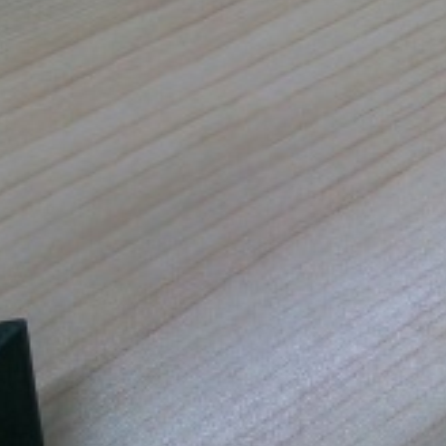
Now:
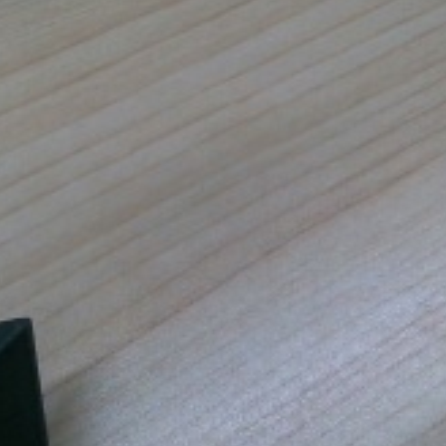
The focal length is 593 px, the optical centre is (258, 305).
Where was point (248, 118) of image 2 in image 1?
[237, 121]
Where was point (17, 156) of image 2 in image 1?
[4, 164]
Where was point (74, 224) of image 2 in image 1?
[65, 232]
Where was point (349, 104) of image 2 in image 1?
[338, 105]
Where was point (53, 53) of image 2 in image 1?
[37, 58]
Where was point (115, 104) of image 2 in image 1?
[102, 110]
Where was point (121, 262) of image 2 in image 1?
[113, 269]
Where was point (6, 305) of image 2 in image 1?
out of view
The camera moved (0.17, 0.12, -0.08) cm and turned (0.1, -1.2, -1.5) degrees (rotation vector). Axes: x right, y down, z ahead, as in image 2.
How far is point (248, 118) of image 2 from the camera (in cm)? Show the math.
Same point in image 1: (237, 121)
Lens distortion: small
With the camera's turn undone = (237, 121) rotated by (-0.1, 1.2, 1.5) degrees = (254, 122)
Parallax in x = 254 - 248 = 6 px, too small to triangulate
Depth ≈ 16.8 cm
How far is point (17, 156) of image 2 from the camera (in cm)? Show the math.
Same point in image 1: (4, 164)
Lens distortion: small
With the camera's turn undone = (4, 164) rotated by (-0.1, 1.2, 1.5) degrees = (22, 160)
Parallax in x = 22 - 17 = 5 px, too small to triangulate
Depth ≈ 16.3 cm
